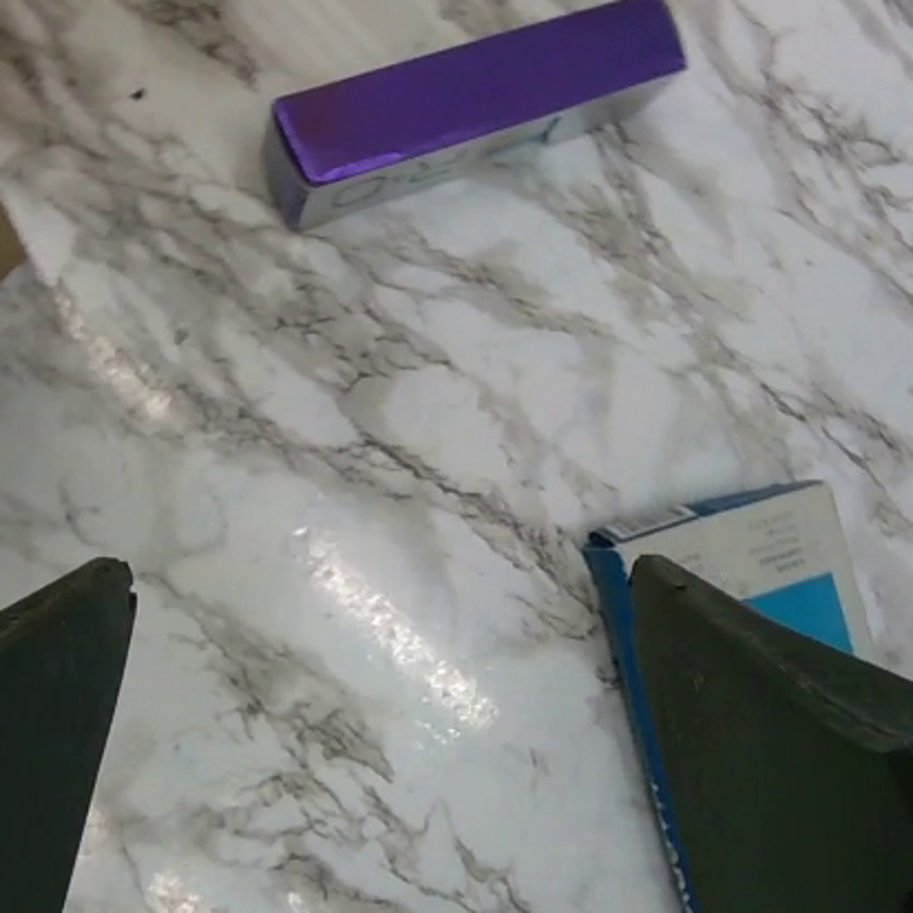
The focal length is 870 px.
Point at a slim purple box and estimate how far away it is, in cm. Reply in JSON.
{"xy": [379, 135], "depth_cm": 34.5}
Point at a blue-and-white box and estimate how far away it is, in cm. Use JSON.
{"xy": [768, 544], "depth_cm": 39.0}
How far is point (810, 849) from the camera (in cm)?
8.2
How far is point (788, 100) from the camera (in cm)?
45.7
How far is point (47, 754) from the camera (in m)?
0.12
